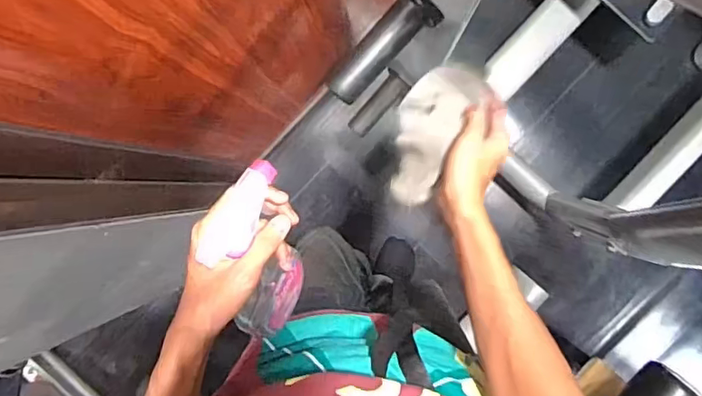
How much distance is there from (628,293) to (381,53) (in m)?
1.01

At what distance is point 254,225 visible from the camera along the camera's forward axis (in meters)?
0.44

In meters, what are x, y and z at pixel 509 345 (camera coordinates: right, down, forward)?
(0.146, 0.136, 0.515)

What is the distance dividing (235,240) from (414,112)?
12.00 inches

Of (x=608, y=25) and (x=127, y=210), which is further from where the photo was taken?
(x=608, y=25)

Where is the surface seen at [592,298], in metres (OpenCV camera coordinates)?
(0.591, 0.245, 1.371)

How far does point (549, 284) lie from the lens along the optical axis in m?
1.39

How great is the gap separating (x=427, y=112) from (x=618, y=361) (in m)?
1.02

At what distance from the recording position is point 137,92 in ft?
2.12

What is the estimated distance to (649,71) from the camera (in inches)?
54.19

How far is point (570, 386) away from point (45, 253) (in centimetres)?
56.9

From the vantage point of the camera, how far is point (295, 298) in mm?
546

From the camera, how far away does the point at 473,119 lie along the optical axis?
0.59 metres

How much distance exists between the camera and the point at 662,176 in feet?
3.53

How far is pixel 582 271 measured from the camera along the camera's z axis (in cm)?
134.9

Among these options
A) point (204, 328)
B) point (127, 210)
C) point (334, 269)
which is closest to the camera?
point (204, 328)

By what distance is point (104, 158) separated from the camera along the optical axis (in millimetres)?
714

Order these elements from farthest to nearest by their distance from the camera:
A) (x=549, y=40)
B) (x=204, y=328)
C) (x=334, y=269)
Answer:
(x=549, y=40) > (x=334, y=269) > (x=204, y=328)

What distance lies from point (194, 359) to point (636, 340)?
1.31m

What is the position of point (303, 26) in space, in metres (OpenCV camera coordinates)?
(-0.100, -0.360, 1.181)

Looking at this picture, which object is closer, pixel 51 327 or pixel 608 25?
pixel 51 327

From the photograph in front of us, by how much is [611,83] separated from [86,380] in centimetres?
156.4

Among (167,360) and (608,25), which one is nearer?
(167,360)
